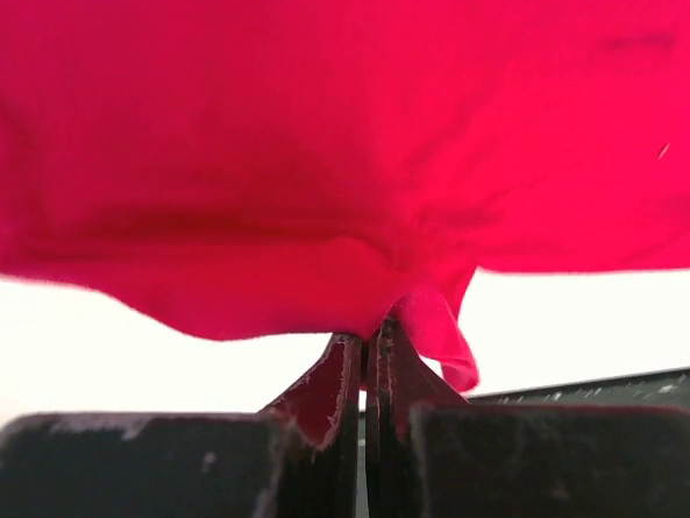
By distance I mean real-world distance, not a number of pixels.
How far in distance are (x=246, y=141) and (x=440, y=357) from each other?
155 mm

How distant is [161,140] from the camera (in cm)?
20.6

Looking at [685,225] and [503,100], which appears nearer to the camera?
[503,100]

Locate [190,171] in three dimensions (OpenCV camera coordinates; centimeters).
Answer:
(-6.4, -3.6, 21.4)

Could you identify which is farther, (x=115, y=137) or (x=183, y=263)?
(x=183, y=263)

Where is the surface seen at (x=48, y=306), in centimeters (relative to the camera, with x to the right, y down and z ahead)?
(-13.0, 2.1, 22.9)

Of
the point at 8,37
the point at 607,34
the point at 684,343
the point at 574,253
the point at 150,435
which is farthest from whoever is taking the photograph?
the point at 684,343

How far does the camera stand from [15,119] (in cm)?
19.4

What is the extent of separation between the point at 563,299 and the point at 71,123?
25.6 cm

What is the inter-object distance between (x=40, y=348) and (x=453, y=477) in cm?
25.4

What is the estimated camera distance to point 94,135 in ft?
0.660

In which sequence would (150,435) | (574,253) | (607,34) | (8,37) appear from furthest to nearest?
(574,253) > (607,34) > (8,37) > (150,435)

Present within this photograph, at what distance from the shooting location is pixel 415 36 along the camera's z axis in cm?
20.5

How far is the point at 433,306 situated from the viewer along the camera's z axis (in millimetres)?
263

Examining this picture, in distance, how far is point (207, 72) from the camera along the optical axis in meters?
0.197

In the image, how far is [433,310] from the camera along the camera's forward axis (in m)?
0.263

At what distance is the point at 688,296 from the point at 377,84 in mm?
241

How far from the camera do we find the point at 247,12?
0.622 feet

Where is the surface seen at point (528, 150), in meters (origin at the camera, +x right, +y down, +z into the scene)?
(0.088, -0.052, 0.235)

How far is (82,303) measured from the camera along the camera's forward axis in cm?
23.1

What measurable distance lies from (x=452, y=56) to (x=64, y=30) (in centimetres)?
14.7

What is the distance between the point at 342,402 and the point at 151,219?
0.543 ft

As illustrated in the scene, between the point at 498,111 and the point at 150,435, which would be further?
the point at 498,111
